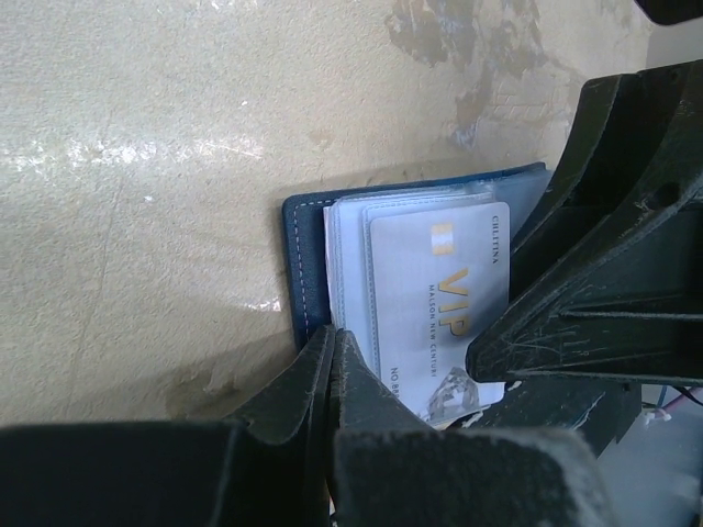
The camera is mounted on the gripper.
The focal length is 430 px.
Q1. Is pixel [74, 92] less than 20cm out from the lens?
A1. yes

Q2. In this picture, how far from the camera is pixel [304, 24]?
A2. 14.2cm

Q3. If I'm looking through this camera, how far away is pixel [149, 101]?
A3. 11.3cm

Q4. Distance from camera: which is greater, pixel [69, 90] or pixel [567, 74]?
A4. pixel [567, 74]

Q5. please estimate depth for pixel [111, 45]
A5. 10.6cm

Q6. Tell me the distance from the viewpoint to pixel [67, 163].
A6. 10.2cm

